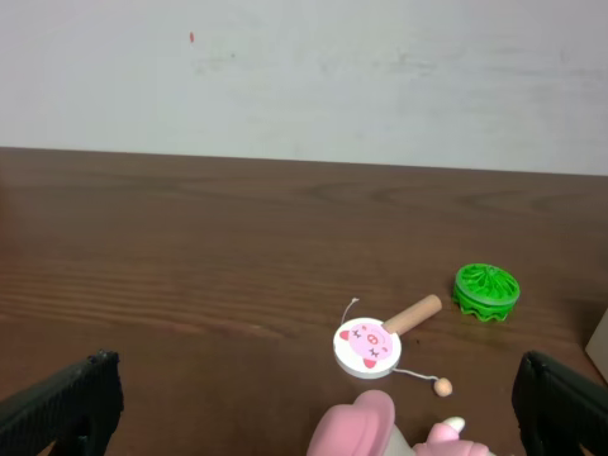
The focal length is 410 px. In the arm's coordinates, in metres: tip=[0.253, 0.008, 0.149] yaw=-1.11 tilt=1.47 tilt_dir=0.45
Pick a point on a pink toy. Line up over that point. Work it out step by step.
Pink toy: at (355, 432)
Where the gripper would land: below the picture
Gap right in the picture ≈ 0.025 m
Gap up in the picture ≈ 0.056 m
Picture right, in the arm's axes = (cos(yaw), sin(yaw)) = (cos(-1.11), sin(-1.11)) = (0.445, -0.896)
Picture up, in the arm's axes = (-sin(yaw), cos(yaw)) = (0.896, 0.445)
Move = gap right × picture right + gap up × picture up = 0.025 × (0.445, -0.896) + 0.056 × (0.896, 0.445) = (0.061, 0.003) m
Goal = tip + move = (0.253, 0.008) + (0.061, 0.003) = (0.314, 0.011) m
Length of the move = √(0.061² + 0.003²) = 0.061 m
Already lined up (within 0.02 m)? 0.061 ≥ 0.02, so no
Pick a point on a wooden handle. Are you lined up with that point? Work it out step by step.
Wooden handle: at (426, 308)
Where the gripper would land: below the picture
Gap right in the picture ≈ 0.098 m
Gap up in the picture ≈ 0.188 m
Picture right, in the arm's axes = (cos(yaw), sin(yaw)) = (cos(-1.11), sin(-1.11)) = (0.445, -0.896)
Picture up, in the arm's axes = (-sin(yaw), cos(yaw)) = (0.896, 0.445)
Move = gap right × picture right + gap up × picture up = 0.098 × (0.445, -0.896) + 0.188 × (0.896, 0.445) = (0.212, -0.004) m
Goal = tip + move = (0.253, 0.008) + (0.212, -0.004) = (0.465, 0.004) m
Length of the move = √(0.212² + (-0.004)²) = 0.212 m
Lined up (within 0.02 m)? 0.212 ≥ 0.02, so no
